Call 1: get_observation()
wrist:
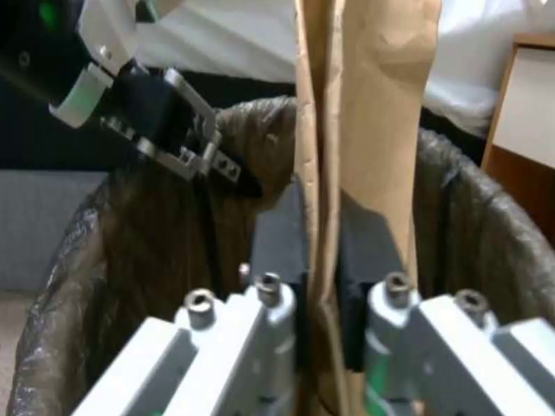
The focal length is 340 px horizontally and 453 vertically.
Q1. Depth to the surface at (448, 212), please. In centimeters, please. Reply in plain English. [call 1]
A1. The camera depth at the surface at (448, 212) is 23.3 centimeters.

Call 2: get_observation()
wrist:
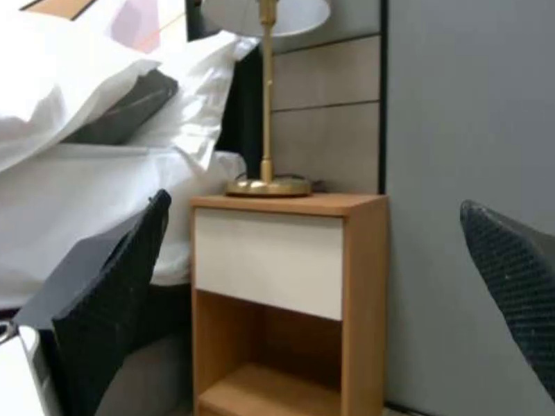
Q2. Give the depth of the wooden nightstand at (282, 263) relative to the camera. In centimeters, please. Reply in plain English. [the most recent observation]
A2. The wooden nightstand at (282, 263) has a depth from the camera of 67.6 centimeters.

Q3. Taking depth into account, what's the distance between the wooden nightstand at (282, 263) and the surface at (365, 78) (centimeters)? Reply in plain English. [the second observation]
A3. The 3D distance between the wooden nightstand at (282, 263) and the surface at (365, 78) comes to 46.0 centimeters.

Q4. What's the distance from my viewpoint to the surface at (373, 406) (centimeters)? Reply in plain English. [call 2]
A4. Looking through the camera, the surface at (373, 406) is about 79.8 centimeters away.

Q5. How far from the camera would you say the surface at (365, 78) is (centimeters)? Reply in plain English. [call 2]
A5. From the look of it, the surface at (365, 78) is 88.8 centimeters from the camera.

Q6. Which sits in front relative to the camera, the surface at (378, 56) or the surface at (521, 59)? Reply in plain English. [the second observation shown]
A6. Of the surface at (378, 56) and the surface at (521, 59), the shallower in depth is the surface at (521, 59).

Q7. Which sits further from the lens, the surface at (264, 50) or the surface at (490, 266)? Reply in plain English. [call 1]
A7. Of the surface at (490, 266) and the surface at (264, 50), the camera is farther from the surface at (264, 50).

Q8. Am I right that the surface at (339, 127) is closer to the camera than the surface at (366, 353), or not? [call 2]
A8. No.

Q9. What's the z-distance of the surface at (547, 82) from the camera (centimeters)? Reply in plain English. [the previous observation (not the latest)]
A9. The z-distance from the camera to the surface at (547, 82) is 58.3 centimeters.

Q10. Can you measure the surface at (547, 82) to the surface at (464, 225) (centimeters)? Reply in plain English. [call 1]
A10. Measured in 3D, the distance from the surface at (547, 82) to the surface at (464, 225) is 53.4 centimeters.

